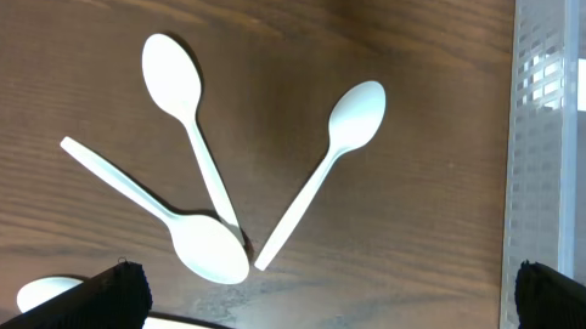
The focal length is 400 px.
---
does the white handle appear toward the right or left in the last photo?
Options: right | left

left

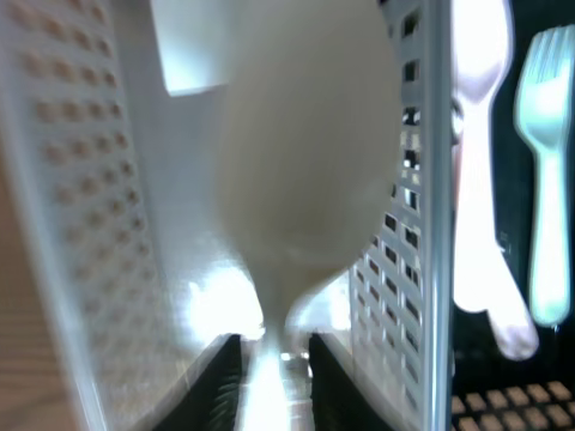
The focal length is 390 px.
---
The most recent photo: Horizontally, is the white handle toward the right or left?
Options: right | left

right

